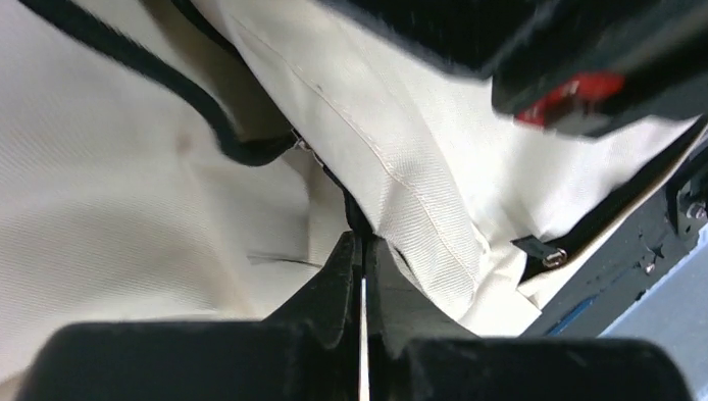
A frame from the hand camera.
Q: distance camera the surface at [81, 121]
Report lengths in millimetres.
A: It's 129 mm away.
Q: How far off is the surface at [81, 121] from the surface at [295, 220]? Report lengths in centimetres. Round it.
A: I get 8 cm.
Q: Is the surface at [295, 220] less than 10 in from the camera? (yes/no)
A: Yes
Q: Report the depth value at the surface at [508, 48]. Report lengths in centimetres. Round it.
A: 7 cm or so.
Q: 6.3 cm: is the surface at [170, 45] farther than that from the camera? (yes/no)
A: Yes
